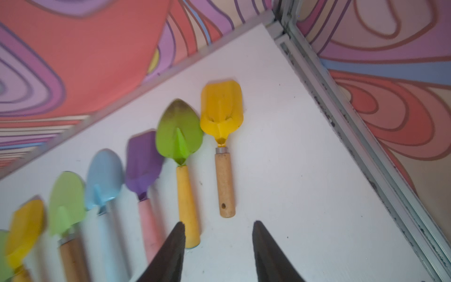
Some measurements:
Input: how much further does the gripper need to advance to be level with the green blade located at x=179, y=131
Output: 6.2 inches
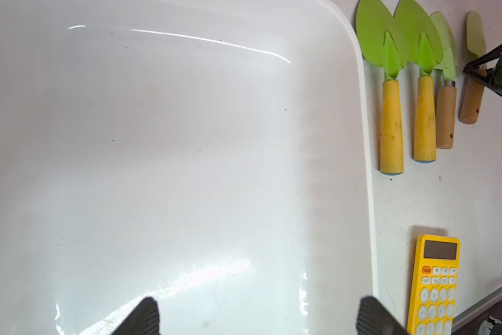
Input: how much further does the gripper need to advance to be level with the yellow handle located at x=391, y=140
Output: 9.2 inches
